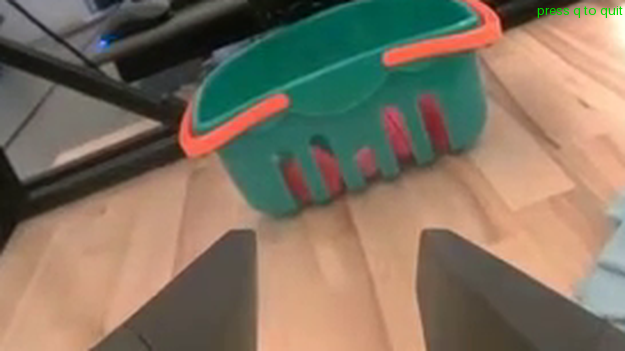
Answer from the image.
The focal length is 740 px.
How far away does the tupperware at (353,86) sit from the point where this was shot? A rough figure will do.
49 centimetres
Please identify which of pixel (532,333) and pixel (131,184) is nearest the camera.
pixel (532,333)
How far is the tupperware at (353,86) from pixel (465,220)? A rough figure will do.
11 centimetres
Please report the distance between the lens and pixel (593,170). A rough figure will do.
46 centimetres
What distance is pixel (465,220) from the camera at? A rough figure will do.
46 centimetres
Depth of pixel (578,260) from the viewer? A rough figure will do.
40 centimetres
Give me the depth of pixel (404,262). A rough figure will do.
45 centimetres
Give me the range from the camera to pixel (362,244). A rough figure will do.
49 centimetres
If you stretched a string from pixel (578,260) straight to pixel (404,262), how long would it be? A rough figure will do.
10 centimetres
